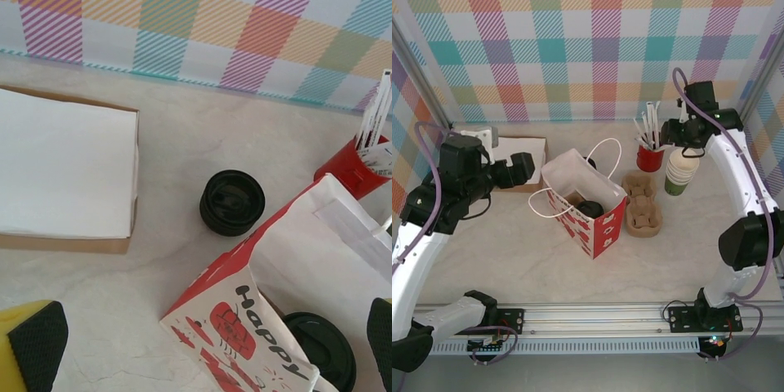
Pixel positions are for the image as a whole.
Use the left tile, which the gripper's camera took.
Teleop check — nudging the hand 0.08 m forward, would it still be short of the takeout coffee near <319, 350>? yes
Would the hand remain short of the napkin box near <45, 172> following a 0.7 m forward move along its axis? no
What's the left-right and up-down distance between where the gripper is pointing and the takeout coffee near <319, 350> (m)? right 0.102 m / down 0.203 m
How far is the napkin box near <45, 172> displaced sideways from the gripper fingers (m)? left 0.207 m
